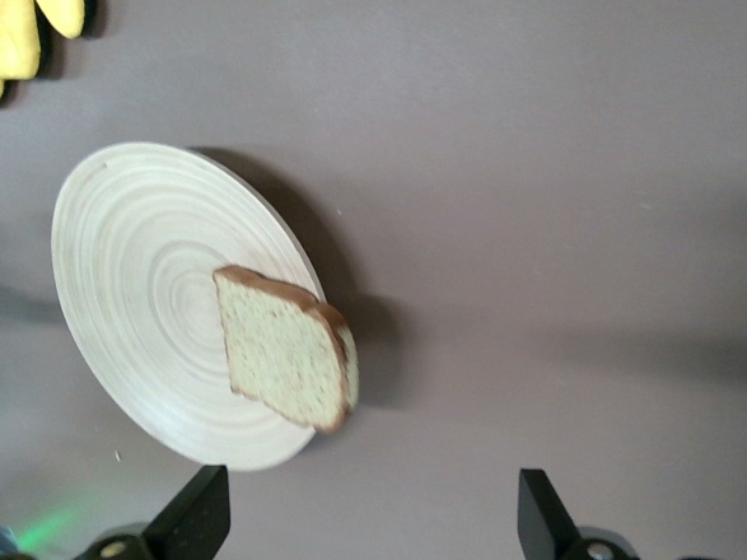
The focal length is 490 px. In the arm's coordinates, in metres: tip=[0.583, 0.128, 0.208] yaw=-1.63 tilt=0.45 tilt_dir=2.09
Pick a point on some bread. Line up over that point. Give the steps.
Bread: at (289, 343)
Spot straight below the gripper: (502, 288)
Offset right in the image ≈ -0.150 m
Offset up in the image ≈ -0.047 m
Image right, in the arm's axes = (cos(yaw), sin(yaw)) = (cos(-1.63), sin(-1.63)) = (-0.059, -0.998)
Image up, in the arm's axes = (-sin(yaw), cos(yaw)) = (0.998, -0.059)
Move = offset right · image right + offset up · image up = -0.150 · (-0.059, -0.998) + (-0.047) · (0.998, -0.059) = (-0.038, 0.152) m
Goal = tip + move = (0.583, 0.128) + (-0.038, 0.152) = (0.545, 0.280) m
Distance to move = √((-0.038)² + 0.152²) = 0.157 m
Lined up before moving (within 0.02 m)? 0.157 ≥ 0.02, so no
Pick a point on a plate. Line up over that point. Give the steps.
Plate: at (150, 215)
Spot straight below the gripper: (502, 288)
Offset right in the image ≈ -0.301 m
Offset up in the image ≈ 0.036 m
Image right, in the arm's axes = (cos(yaw), sin(yaw)) = (cos(-1.63), sin(-1.63)) = (-0.059, -0.998)
Image up, in the arm's axes = (-sin(yaw), cos(yaw)) = (0.998, -0.059)
Move = offset right · image right + offset up · image up = -0.301 · (-0.059, -0.998) + 0.036 · (0.998, -0.059) = (0.054, 0.298) m
Goal = tip + move = (0.583, 0.128) + (0.054, 0.298) = (0.637, 0.426) m
Distance to move = √(0.054² + 0.298²) = 0.303 m
Lined up before moving (within 0.02 m)? 0.303 ≥ 0.02, so no
